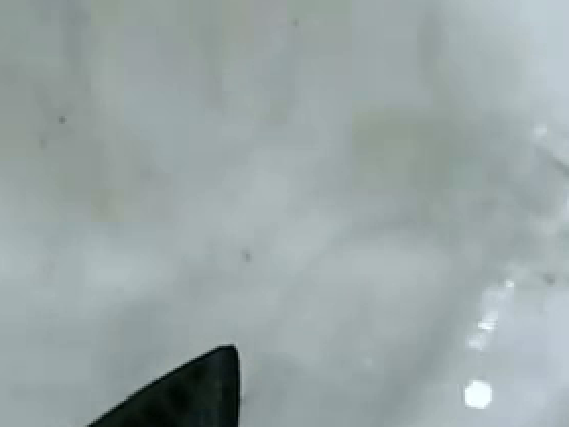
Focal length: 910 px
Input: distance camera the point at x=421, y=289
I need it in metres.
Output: About 0.142 metres from the camera.
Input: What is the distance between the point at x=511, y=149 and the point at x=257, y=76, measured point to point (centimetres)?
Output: That's roughly 3.8 centimetres.
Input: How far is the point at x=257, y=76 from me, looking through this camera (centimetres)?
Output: Roughly 13.2 centimetres.
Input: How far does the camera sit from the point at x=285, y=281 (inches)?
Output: It's 5.7 inches away.
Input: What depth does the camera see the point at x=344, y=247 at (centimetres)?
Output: It's roughly 14.1 centimetres from the lens.
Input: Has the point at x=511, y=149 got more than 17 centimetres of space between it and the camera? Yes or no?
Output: no
